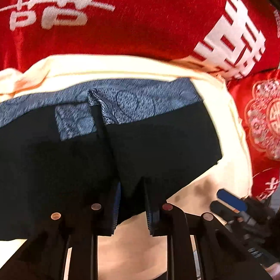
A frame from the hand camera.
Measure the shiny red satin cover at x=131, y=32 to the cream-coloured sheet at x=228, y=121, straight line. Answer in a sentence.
They're about 14.6 in apart.
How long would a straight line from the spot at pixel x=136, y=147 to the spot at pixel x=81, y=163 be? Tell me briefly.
Just about 2.6 in.
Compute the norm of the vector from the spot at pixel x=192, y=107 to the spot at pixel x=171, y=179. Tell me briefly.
Estimated: 4.5 in.
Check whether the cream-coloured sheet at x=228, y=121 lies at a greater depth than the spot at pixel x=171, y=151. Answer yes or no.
yes
